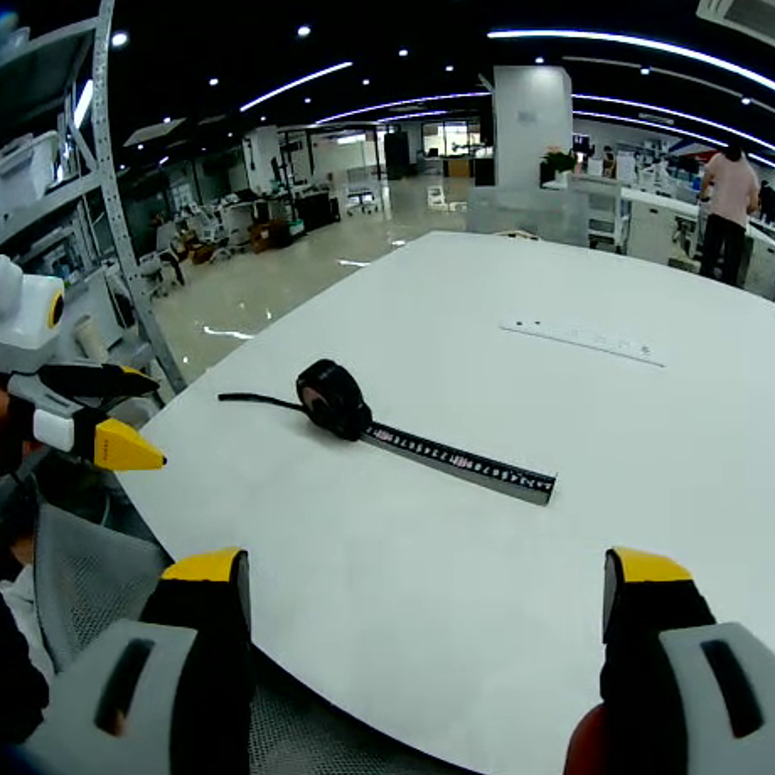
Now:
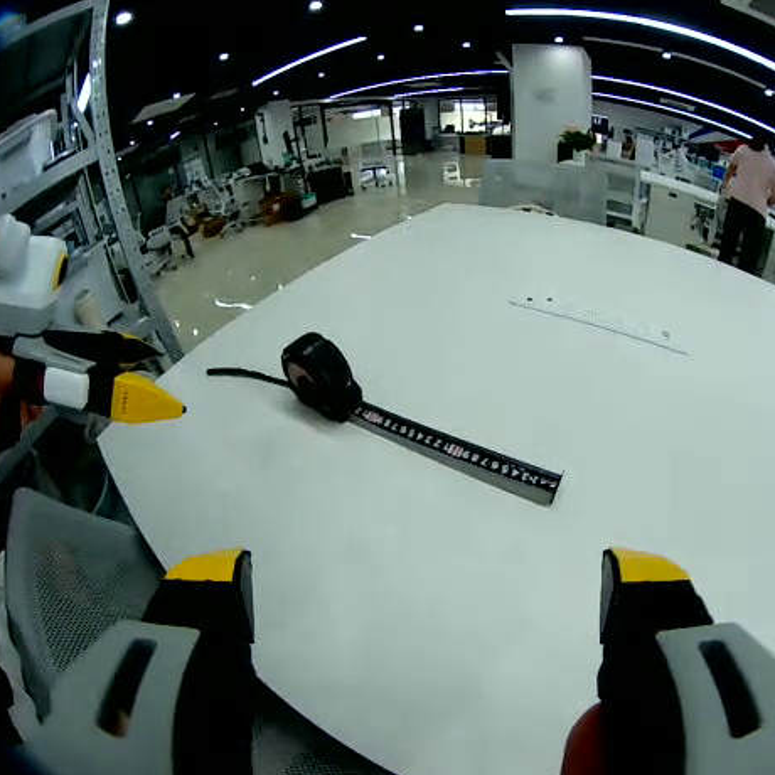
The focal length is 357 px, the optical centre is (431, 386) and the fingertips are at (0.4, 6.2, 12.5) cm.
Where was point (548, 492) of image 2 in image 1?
[544, 493]
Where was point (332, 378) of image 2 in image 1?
[346, 400]
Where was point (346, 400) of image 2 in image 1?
[357, 420]
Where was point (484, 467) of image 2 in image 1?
[486, 475]
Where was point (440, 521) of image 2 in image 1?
[449, 524]
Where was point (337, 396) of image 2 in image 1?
[350, 417]
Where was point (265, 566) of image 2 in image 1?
[277, 572]
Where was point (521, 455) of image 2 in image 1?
[518, 462]
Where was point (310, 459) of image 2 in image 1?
[322, 474]
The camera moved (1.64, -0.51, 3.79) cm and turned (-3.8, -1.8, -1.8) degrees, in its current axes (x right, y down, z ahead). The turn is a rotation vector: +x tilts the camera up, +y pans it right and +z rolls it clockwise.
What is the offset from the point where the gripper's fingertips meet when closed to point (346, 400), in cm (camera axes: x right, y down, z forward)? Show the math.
Same point in image 1: (357, 420)
Lens distortion: small
With the camera's turn undone = (357, 420) rotated by (3.8, 1.8, 1.8) degrees = (368, 394)
Shift in x = 368 − 346 = 22 px
Pixels from centre = 368 − 431 = -63 px
Depth = (focal length × move right − pixels from centre × move ahead) ÷ shift = (357 × 1.64 − (-63) × 3.79) ÷ 22 = (585.48 − (-238.77)) ÷ 22 = 824.25 ÷ 22 = 37.5 cm
Right of the camera ≈ -9.2 cm
Down from the camera ≈ 1.5 cm
From the fingertips = (right, down, depth) − fingertips = (-9.2, 1.5, 37.5) − (0.4, 6.2, 12.5) = (-9.6, -4.7, 25.0) cm
If I closed now, would that point be between the fingertips? no
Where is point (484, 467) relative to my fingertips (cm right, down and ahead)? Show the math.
Same point in image 1: (486, 475)
Lens distortion: too large to triangulate
Estimated depth ≈ 31.6 cm
Right of the camera ≈ 4.8 cm
Down from the camera ≈ 7.4 cm
From the fingertips = (right, down, depth) − fingertips = (4.8, 7.4, 31.6) − (0.4, 6.2, 12.5) = (4.4, 1.2, 19.1) cm
If I closed now, would that point be between the fingertips? no
